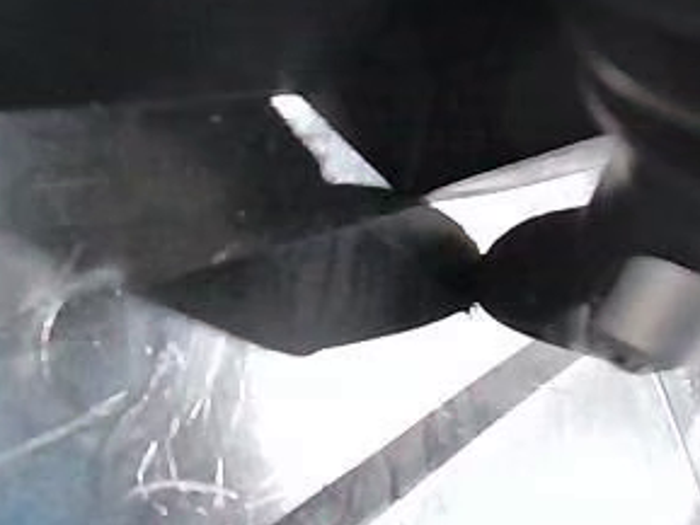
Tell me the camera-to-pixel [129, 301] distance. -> 79 mm.
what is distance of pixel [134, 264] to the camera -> 81 mm.
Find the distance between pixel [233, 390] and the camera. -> 84 mm.
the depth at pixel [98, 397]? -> 74 mm.
